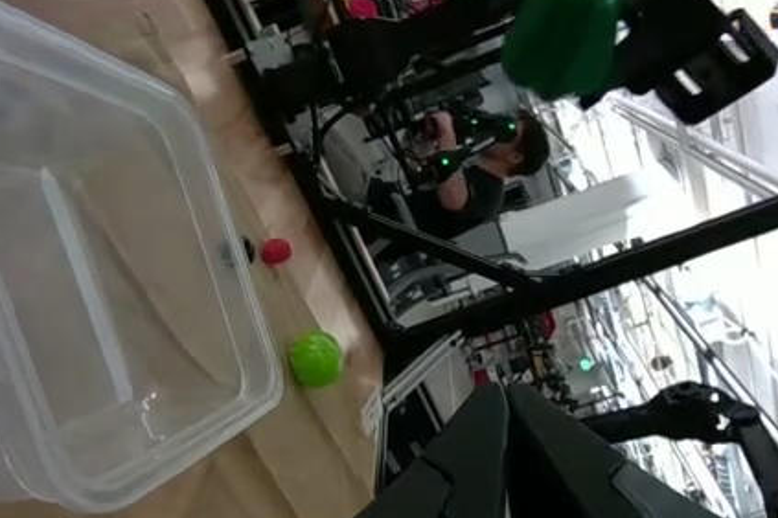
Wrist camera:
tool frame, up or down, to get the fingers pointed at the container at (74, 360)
The gripper should go down.
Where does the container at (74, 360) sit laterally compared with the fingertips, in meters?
Roughly 0.189 meters left for the container at (74, 360).
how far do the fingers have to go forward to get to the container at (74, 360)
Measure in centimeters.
Close to 15.3 centimeters.
